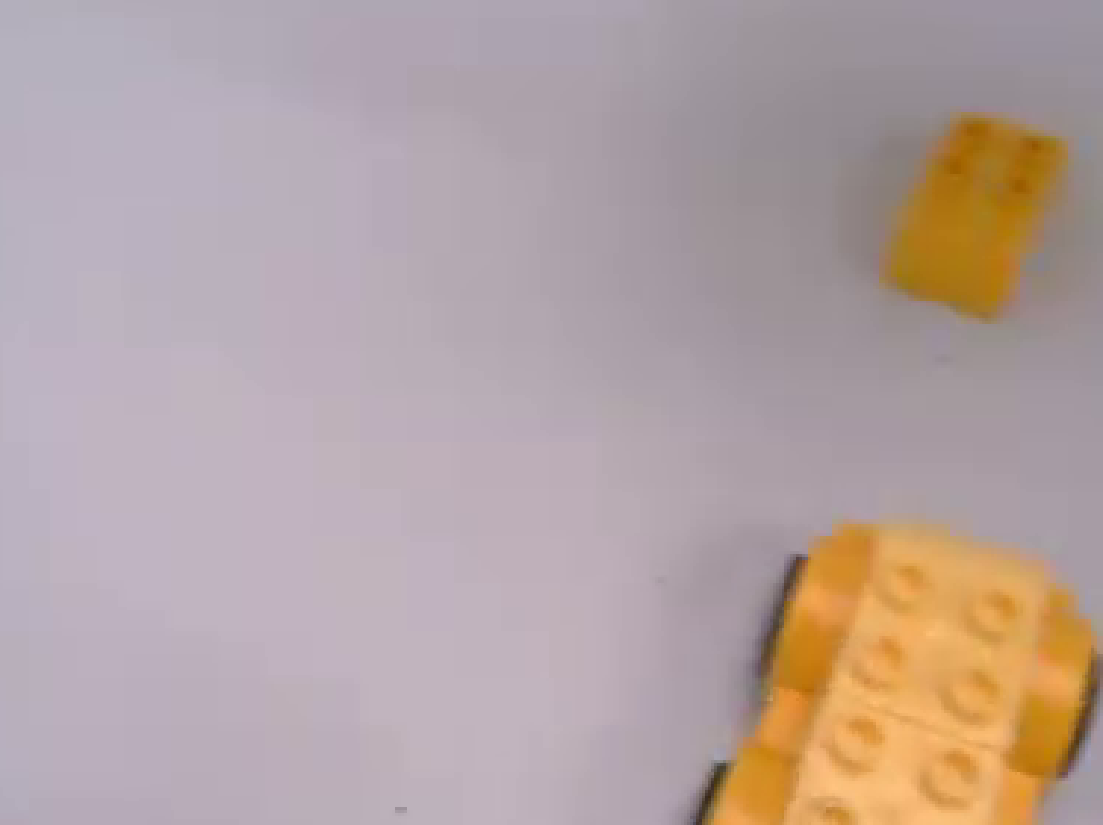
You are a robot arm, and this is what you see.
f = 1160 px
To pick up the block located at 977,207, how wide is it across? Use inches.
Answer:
around 1.2 in
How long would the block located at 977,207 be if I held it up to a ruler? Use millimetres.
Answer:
around 52 mm
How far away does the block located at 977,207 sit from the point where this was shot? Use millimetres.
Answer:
around 285 mm
